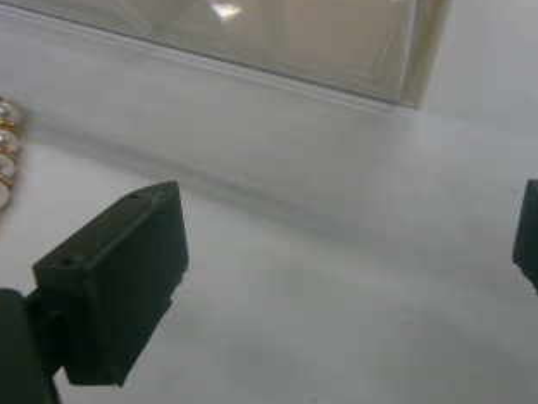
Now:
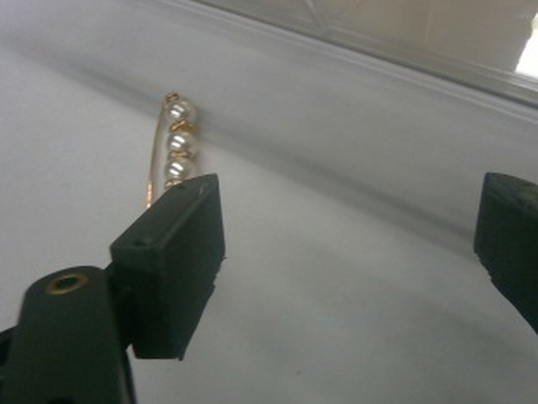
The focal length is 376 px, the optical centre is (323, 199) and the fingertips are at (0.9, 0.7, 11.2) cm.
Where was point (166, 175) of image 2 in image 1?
out of view
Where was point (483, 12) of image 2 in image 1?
[293, 10]
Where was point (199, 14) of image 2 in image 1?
[33, 23]
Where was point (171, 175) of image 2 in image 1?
out of view
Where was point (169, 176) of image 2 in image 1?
out of view
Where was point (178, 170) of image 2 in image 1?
out of view
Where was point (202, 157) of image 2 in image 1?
[25, 154]
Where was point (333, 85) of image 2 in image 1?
[158, 81]
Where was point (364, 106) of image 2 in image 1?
[184, 97]
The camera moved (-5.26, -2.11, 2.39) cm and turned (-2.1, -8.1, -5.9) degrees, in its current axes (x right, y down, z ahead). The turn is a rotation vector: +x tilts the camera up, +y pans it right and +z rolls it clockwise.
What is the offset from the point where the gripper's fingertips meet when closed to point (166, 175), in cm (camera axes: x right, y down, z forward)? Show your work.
Same point in image 1: out of view, so can't triangulate
Estimated depth: about 13.9 cm
Right of the camera = (x - centre x) * depth / focal length = (166 - 323) * 13.9 / 376 = -5.8 cm
Down from the camera = (y - centre y) * depth / focal length = (175 - 199) * 13.9 / 376 = -0.9 cm
From the fingertips = (right, down, depth) - fingertips = (-5.8, -0.9, 13.9) - (0.9, 0.7, 11.2) = (-6.7, -1.6, 2.7) cm
Between the fingers? no
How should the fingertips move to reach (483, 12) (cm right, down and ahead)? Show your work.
Same point in image 1: (293, 10)
Lens distortion: small
Corrected for the turn = (293, 10) rotated by (2.1, 8.1, 5.9) degrees = (367, -7)
Disparity in x = 367 - 483 = -116 px
Pixels from centre = 367 - 323 = 44 px
Depth = (focal length * move right - pixels from centre * move ahead) / disparity = (376 * (-5.26) - 44 * 2.39) / (-116) = (-1977.76 - 105.16) / (-116) = -2082.92 / (-116) = 18.0 cm
Right of the camera = (x - centre x) * depth / focal length = (483 - 323) * 18.0 / 376 = 7.7 cm
Down from the camera = (y - centre y) * depth / focal length = (12 - 199) * 18.0 / 376 = -9.0 cm
From the fingertips = (right, down, depth) - fingertips = (7.7, -9.0, 18.0) - (0.9, 0.7, 11.2) = (6.8, -9.7, 6.8) cm
Between the fingers? no
